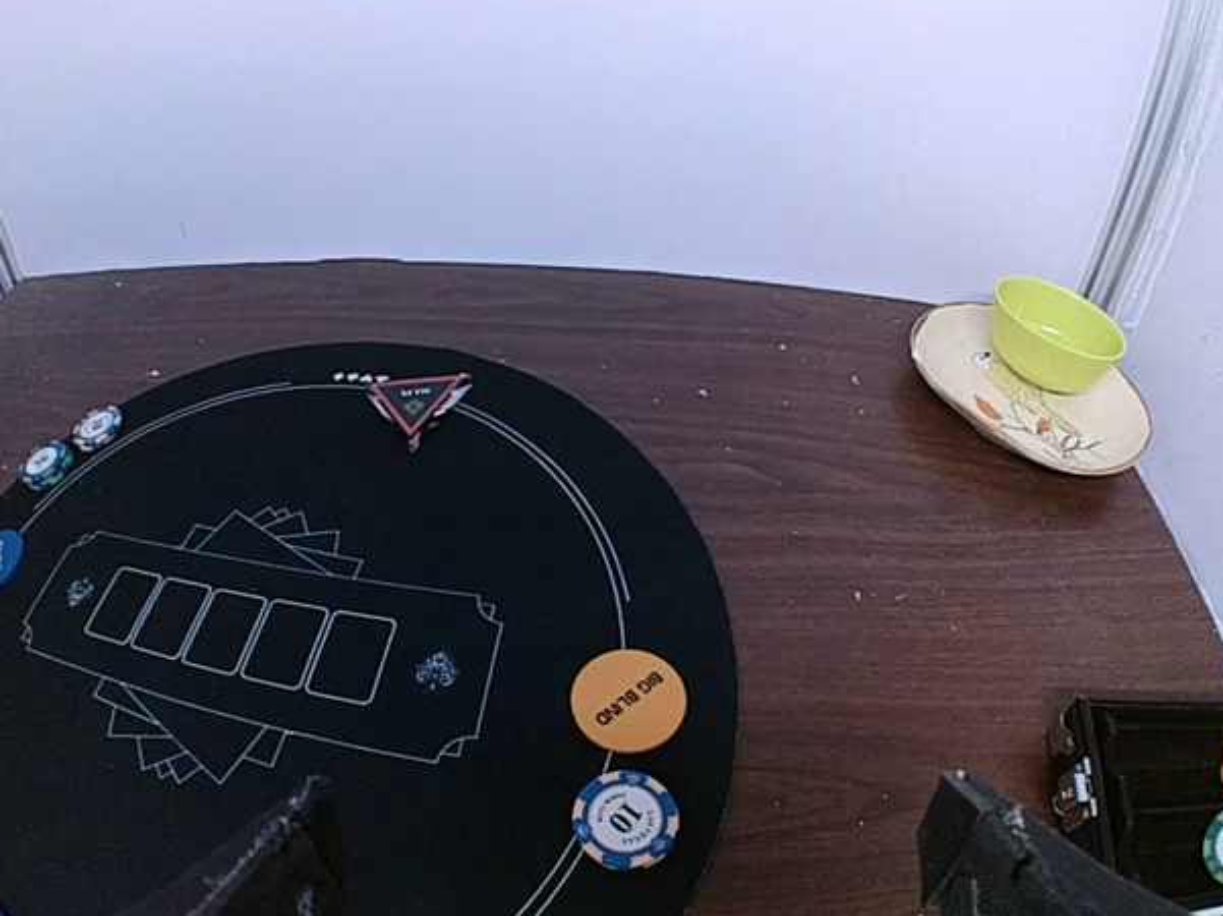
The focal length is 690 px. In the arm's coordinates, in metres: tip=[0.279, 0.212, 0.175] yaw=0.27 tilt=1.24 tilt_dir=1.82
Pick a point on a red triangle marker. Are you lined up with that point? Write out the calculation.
Red triangle marker: pixel (420, 402)
Going straight down, the gripper lands: below the image
Error right in the image ~ -0.126 m
Error up in the image ~ 0.296 m
Image right, in the arm's axes = (cos(yaw), sin(yaw)) = (cos(0.27), sin(0.27)) = (0.964, 0.267)
Image up, in the arm's axes = (-sin(yaw), cos(yaw)) = (-0.267, 0.964)
Move = error right * image right + error up * image up = -0.126 * (0.964, 0.267) + 0.296 * (-0.267, 0.964) = (-0.200, 0.252) m
Target = tip + move = (0.279, 0.212) + (-0.200, 0.252) = (0.079, 0.464) m
Length of the move = sqrt((-0.200)**2 + 0.252**2) = 0.322 m
Lined up (within 0.02 m)? 0.322 >= 0.02, so no
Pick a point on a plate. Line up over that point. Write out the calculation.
Plate: pixel (1026, 416)
Going straight down, the gripper lands: below the image
Error right in the image ~ 0.283 m
Error up in the image ~ 0.306 m
Image right, in the arm's axes = (cos(yaw), sin(yaw)) = (cos(0.27), sin(0.27)) = (0.964, 0.267)
Image up, in the arm's axes = (-sin(yaw), cos(yaw)) = (-0.267, 0.964)
Move = error right * image right + error up * image up = 0.283 * (0.964, 0.267) + 0.306 * (-0.267, 0.964) = (0.191, 0.371) m
Target = tip + move = (0.279, 0.212) + (0.191, 0.371) = (0.470, 0.583) m
Length of the move = sqrt(0.191**2 + 0.371**2) = 0.417 m
Lined up before moving (within 0.02 m)? 0.417 >= 0.02, so no
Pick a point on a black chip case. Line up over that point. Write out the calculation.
Black chip case: pixel (1169, 792)
Going straight down, the gripper lands: below the image
Error right in the image ~ 0.246 m
Error up in the image ~ 0.028 m
Image right, in the arm's axes = (cos(yaw), sin(yaw)) = (cos(0.27), sin(0.27)) = (0.964, 0.267)
Image up, in the arm's axes = (-sin(yaw), cos(yaw)) = (-0.267, 0.964)
Move = error right * image right + error up * image up = 0.246 * (0.964, 0.267) + 0.028 * (-0.267, 0.964) = (0.230, 0.093) m
Target = tip + move = (0.279, 0.212) + (0.230, 0.093) = (0.509, 0.305) m
Length of the move = sqrt(0.230**2 + 0.093**2) = 0.248 m
Lined up before moving (within 0.02 m)? 0.248 >= 0.02, so no
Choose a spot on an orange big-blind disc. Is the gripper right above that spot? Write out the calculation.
Orange big-blind disc: pixel (629, 699)
Going straight down, the gripper lands: below the image
Error right in the image ~ 0.002 m
Error up in the image ~ 0.107 m
Image right, in the arm's axes = (cos(yaw), sin(yaw)) = (cos(0.27), sin(0.27)) = (0.964, 0.267)
Image up, in the arm's axes = (-sin(yaw), cos(yaw)) = (-0.267, 0.964)
Move = error right * image right + error up * image up = 0.002 * (0.964, 0.267) + 0.107 * (-0.267, 0.964) = (-0.027, 0.104) m
Target = tip + move = (0.279, 0.212) + (-0.027, 0.104) = (0.252, 0.316) m
Length of the move = sqrt((-0.027)**2 + 0.104**2) = 0.107 m
Lined up (within 0.02 m)? 0.107 >= 0.02, so no
